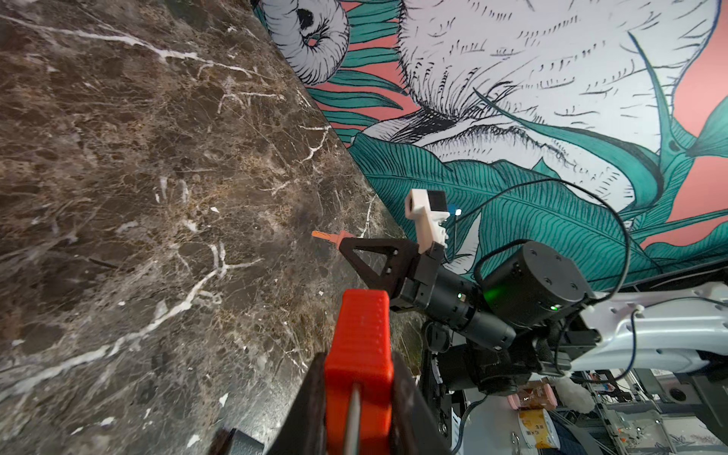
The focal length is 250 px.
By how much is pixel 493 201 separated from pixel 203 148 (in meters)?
0.597

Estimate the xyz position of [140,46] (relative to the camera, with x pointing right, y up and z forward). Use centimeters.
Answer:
(-24.0, 17.9, 28.3)

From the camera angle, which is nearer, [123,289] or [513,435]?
[123,289]

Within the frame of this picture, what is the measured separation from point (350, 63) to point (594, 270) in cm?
73.7

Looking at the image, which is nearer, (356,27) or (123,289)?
(123,289)

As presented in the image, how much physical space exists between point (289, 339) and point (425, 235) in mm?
187

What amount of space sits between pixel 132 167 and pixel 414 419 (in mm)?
283

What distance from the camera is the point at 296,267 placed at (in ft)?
1.051

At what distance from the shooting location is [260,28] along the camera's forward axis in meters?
0.511

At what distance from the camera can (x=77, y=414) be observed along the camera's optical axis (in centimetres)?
14.9

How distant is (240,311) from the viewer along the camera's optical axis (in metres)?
0.245

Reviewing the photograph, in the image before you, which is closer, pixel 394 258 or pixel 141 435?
pixel 141 435

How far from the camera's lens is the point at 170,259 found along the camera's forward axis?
0.219m

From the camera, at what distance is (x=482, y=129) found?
553 millimetres

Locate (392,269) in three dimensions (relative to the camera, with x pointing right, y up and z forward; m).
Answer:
(0.038, -0.049, 0.271)

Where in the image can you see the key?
(326,235)

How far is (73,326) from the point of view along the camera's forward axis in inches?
6.37

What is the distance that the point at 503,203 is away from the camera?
1.985 ft
